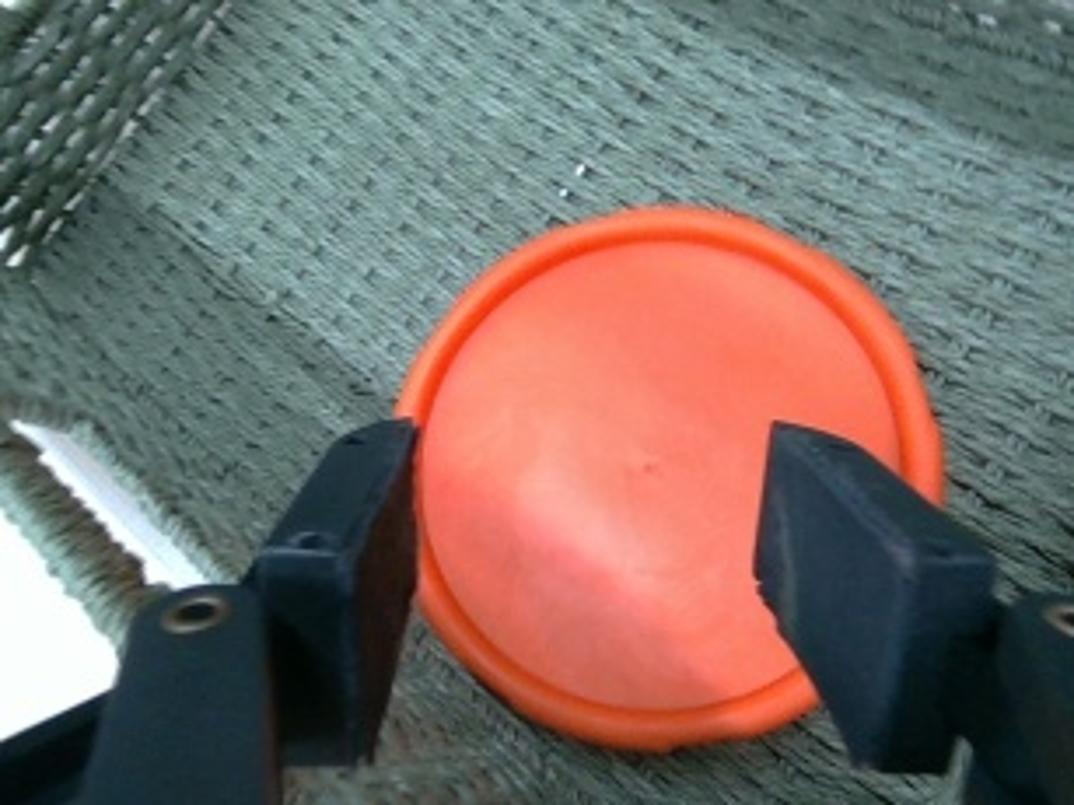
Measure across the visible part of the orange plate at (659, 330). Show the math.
True size: about 14.6 cm
Edges: (512, 701), (793, 241)
Apparent size = sqrt((793 - 512)^2 + (701 - 241)^2) = 539 px
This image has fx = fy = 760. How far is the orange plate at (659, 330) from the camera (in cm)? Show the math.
Depth = focal length * true size / apparent size = 760 * 14.6 / 539 = 20.6 cm
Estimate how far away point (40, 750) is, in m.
0.06
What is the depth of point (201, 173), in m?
0.31
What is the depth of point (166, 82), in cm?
32.1
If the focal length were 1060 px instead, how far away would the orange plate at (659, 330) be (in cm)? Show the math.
Depth = focal length * true size / apparent size = 1060 * 14.6 / 539 = 28.7 cm
